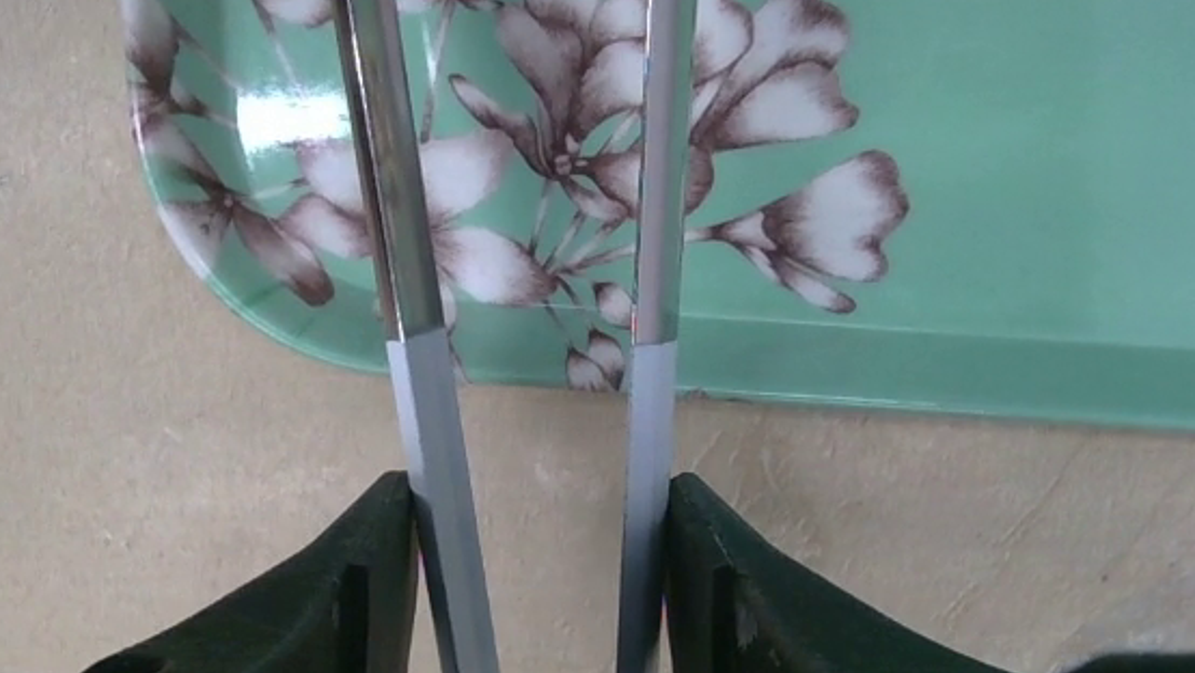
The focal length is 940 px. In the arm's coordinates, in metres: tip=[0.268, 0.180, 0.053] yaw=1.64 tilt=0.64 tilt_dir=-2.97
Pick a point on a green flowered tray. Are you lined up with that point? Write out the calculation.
Green flowered tray: at (1070, 102)
Going straight down, the gripper lands at: (560, 419)
Error right in the image ≈ 0.090 m
Error up in the image ≈ 0.062 m
Image right, in the arm's axes = (cos(yaw), sin(yaw)) = (cos(1.64), sin(1.64)) = (-0.069, 0.998)
Image up, in the arm's axes = (-sin(yaw), cos(yaw)) = (-0.998, -0.069)
Move = error right × image right + error up × image up = 0.090 × (-0.069, 0.998) + 0.062 × (-0.998, -0.069) = (-0.068, 0.086) m
Goal = tip + move = (0.268, 0.180) + (-0.068, 0.086) = (0.200, 0.266) m
Distance to move = √((-0.068)² + 0.086²) = 0.110 m
Lined up (within 0.02 m)? 0.110 ≥ 0.02, so no
